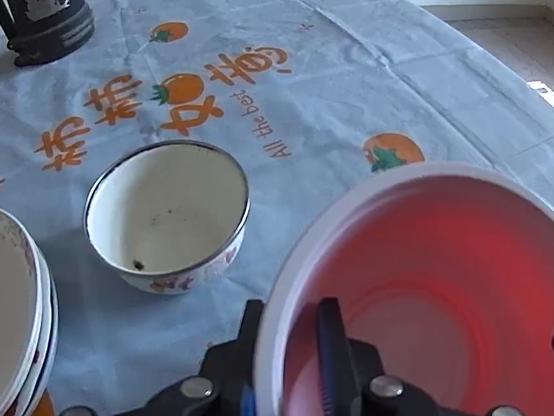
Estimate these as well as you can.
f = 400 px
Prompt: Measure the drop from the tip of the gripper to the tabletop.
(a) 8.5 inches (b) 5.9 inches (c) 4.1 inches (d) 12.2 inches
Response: c

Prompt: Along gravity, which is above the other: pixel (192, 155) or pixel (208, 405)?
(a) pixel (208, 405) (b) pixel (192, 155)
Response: a

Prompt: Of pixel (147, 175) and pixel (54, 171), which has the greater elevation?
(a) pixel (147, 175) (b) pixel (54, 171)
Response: a

